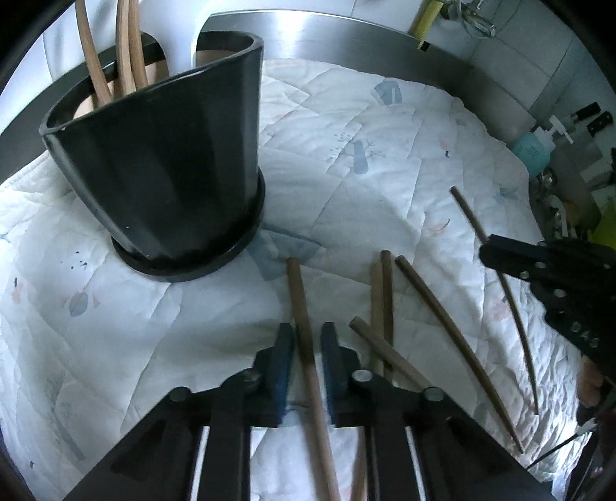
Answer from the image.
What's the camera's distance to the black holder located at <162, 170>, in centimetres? roughly 6.3 centimetres
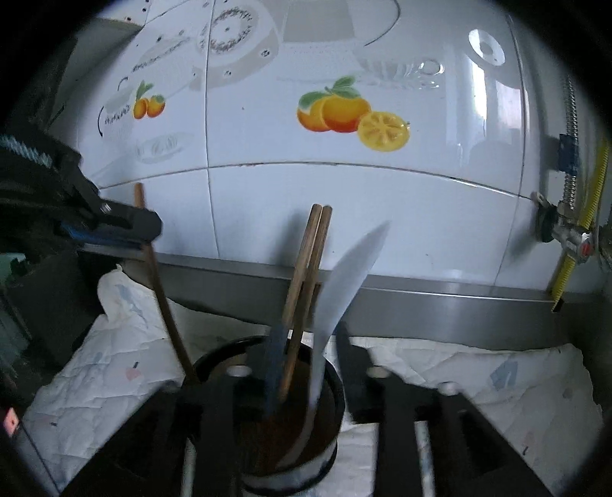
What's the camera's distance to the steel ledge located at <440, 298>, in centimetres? roughly 20.4 centimetres
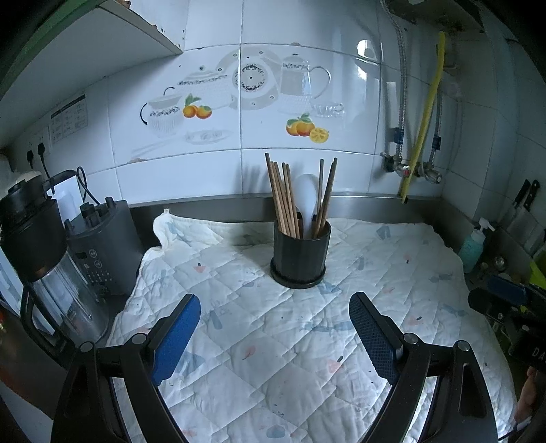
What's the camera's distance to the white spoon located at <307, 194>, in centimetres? roughly 41.2 centimetres
